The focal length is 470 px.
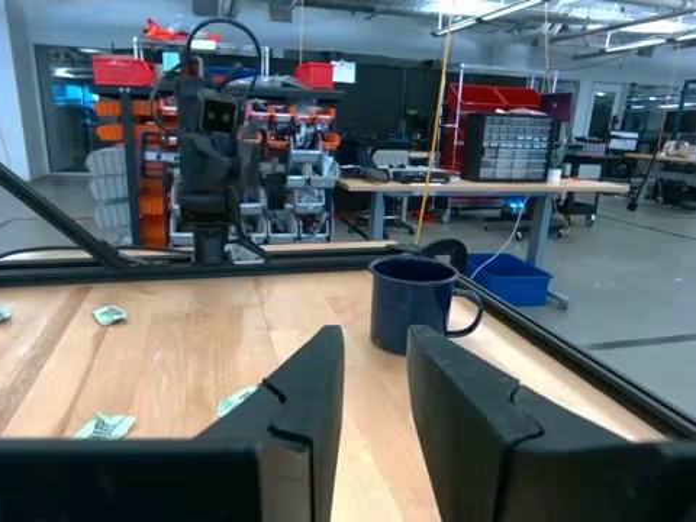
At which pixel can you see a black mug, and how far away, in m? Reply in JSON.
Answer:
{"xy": [412, 303], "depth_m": 0.502}

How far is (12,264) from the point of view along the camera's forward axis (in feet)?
2.289

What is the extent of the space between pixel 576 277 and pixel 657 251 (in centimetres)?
146.8

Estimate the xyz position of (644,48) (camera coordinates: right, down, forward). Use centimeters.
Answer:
(331.2, -237.6, 533.5)

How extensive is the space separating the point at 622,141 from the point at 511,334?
5.831 metres

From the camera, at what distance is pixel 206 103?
0.574 meters

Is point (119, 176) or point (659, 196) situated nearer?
point (119, 176)

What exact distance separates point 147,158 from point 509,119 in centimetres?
206.6

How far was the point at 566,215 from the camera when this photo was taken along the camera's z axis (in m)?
5.272

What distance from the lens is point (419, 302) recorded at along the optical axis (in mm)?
501

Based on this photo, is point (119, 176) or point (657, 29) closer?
point (119, 176)

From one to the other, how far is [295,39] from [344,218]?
7.628ft

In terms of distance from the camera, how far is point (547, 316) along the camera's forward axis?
2.852 m

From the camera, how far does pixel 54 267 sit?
697 mm

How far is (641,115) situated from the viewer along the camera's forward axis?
5537mm

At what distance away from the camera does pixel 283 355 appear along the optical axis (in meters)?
0.505

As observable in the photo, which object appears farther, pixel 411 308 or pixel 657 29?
pixel 657 29

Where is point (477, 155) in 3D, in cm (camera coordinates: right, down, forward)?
(74.1, -60.2, 271.5)
